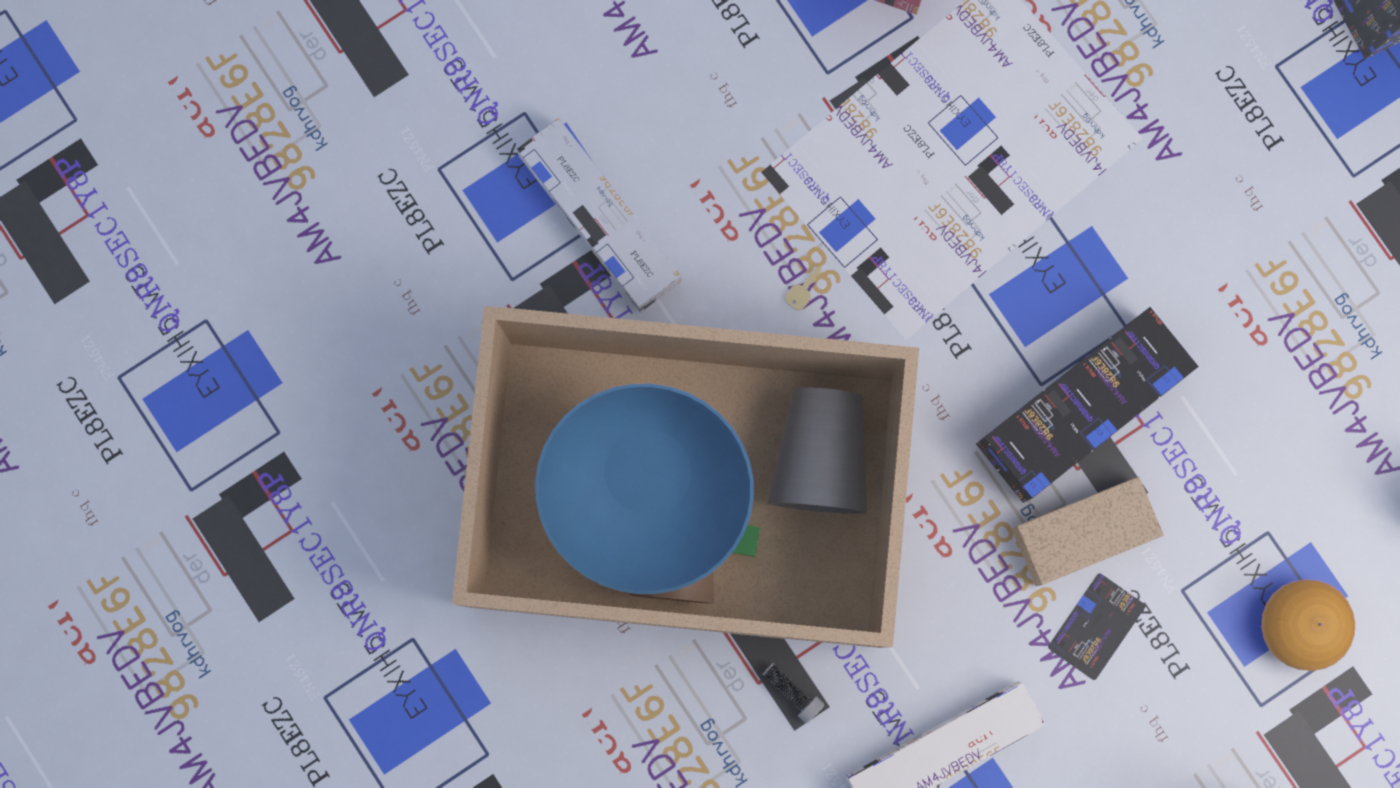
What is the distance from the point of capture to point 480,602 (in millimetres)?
2072

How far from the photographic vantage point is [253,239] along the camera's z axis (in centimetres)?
227.9

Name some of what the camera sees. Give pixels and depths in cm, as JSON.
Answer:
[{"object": "box", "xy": [954, 743], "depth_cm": 218.6}]

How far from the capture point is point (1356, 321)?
89.25 inches

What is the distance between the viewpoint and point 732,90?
229.3 centimetres

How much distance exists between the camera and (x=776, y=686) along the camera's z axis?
2232mm

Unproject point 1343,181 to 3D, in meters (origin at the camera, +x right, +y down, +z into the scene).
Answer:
(0.608, -0.201, 2.281)

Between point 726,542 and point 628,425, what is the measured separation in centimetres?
13.7

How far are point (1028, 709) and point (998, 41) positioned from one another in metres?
0.631

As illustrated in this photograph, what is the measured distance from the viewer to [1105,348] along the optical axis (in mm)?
2197

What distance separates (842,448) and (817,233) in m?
0.227

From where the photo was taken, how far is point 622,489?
7.123 ft

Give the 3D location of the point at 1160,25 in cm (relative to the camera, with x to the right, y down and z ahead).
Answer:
(43.8, -35.1, 229.8)

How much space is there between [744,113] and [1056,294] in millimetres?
341

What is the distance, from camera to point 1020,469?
218.6 centimetres
